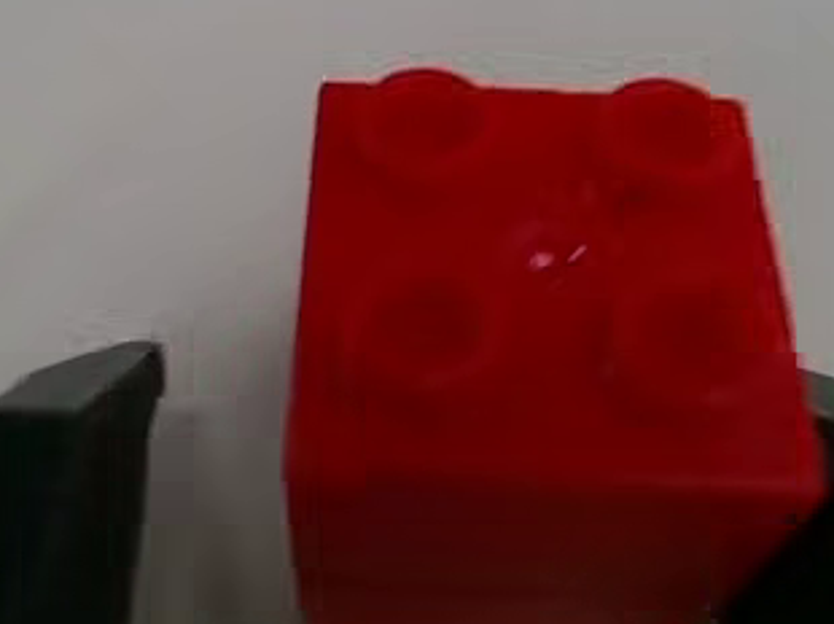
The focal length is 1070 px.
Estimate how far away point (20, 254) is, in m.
0.114
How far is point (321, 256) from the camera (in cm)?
7.3
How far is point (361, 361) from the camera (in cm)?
6.7
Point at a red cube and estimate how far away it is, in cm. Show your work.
Location: (555, 445)
Endpoints: (297, 360), (800, 378)
Span in pixels = √((800 - 297)² + (378 - 360)²) = 503 px
Physical span ≈ 3.3 cm
Distance from the camera = focal length · physical span / span in pixels = 1070 · 3.3 / 503 = 7.0 cm
